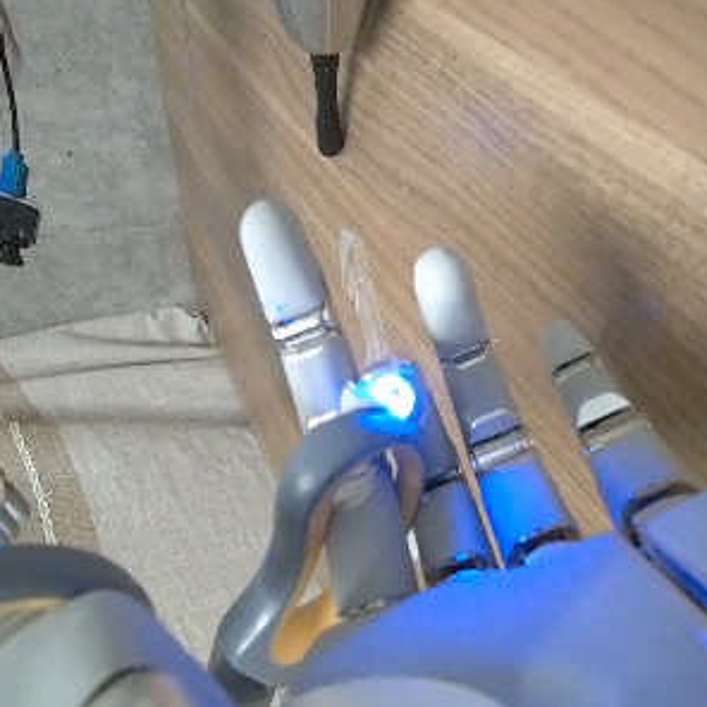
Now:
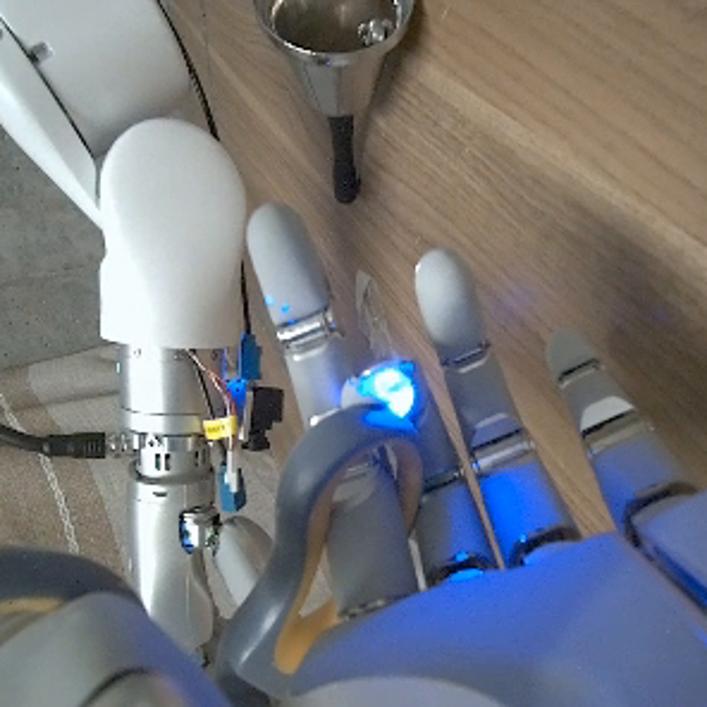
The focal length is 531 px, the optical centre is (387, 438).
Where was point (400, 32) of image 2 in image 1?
out of view
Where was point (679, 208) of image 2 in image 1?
[686, 129]
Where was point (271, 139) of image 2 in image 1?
[251, 96]
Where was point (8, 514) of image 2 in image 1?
out of view
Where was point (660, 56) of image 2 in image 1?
out of view
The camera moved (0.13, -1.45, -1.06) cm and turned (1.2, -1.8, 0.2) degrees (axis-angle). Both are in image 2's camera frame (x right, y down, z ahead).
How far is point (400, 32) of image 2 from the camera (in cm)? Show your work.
In image 1: out of view, so can't triangulate
Depth by eye ≈ 25.3 cm
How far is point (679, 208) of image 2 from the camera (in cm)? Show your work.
In image 1: (686, 129)
Lens distortion: small, but non-square pixels can throw off triangulation
Depth by eye ≈ 16.7 cm
